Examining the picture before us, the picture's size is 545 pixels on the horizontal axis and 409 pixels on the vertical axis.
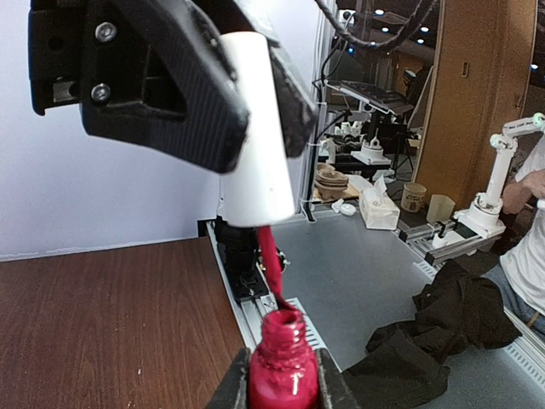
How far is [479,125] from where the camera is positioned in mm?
2090

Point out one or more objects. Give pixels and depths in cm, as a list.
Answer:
- dark cloth (434,324): 40.8 cm
- white cap (254,128): 5.7 cm
- open red polish bottle (283,368): 6.9 cm

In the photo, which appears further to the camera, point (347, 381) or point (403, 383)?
point (347, 381)

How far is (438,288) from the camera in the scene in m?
0.481

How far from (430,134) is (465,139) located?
17.46 inches

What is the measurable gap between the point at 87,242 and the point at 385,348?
2.484ft

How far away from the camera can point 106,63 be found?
0.071m

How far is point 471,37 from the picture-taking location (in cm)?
190.9

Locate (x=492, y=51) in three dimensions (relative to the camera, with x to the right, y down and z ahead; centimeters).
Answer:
(187.4, -142.3, 176.5)

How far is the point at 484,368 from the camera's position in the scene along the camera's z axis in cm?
38.5

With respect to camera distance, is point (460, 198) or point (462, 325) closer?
point (462, 325)

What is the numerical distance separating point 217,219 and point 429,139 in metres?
2.841

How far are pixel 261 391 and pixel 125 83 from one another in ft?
0.325

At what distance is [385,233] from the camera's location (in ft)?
2.606

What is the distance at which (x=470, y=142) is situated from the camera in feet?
7.249

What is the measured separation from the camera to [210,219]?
0.797m

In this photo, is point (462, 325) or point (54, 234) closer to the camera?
point (462, 325)

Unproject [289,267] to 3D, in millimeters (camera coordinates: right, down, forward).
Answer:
(21, 124, 641)
